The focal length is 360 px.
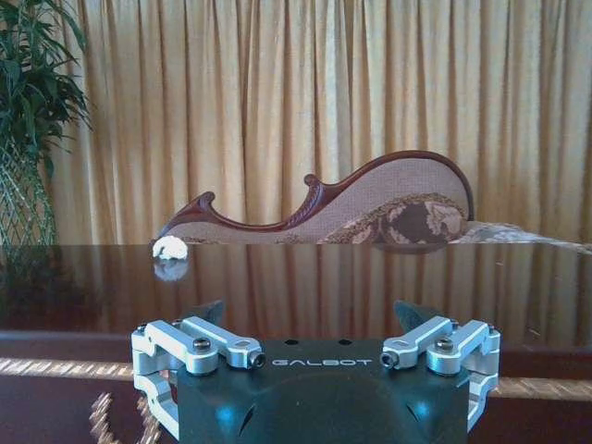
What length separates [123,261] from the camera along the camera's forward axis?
0.605 meters

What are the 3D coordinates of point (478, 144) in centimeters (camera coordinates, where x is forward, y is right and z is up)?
(228.3, 118.6, 50.6)

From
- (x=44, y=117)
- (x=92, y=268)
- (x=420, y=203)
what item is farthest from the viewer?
(x=44, y=117)

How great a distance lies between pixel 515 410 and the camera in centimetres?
28.2

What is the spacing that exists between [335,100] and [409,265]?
197.7cm

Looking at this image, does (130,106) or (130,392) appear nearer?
(130,392)

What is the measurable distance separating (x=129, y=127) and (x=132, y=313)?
2.458 meters

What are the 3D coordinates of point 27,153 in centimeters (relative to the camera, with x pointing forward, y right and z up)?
(193.0, -142.4, 38.4)

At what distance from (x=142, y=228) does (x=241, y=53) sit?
4.575 feet

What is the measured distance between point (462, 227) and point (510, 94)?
125.8 centimetres

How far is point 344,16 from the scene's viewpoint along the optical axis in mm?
2295

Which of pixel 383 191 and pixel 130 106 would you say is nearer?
pixel 383 191

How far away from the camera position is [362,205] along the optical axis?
180.5 centimetres

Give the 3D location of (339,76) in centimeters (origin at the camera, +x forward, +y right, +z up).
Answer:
(230.3, 30.1, 94.6)

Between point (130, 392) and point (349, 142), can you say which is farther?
point (349, 142)

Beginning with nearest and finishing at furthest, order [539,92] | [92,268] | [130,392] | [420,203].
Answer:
[130,392] < [92,268] < [420,203] < [539,92]

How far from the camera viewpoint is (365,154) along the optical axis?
2379 mm

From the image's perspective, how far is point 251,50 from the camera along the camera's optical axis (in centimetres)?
236.9

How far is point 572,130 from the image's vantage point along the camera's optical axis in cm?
224.1

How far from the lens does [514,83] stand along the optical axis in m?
2.256

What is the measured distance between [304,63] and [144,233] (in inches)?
63.48

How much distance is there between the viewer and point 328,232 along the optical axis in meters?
1.807

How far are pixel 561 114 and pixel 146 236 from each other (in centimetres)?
283.9
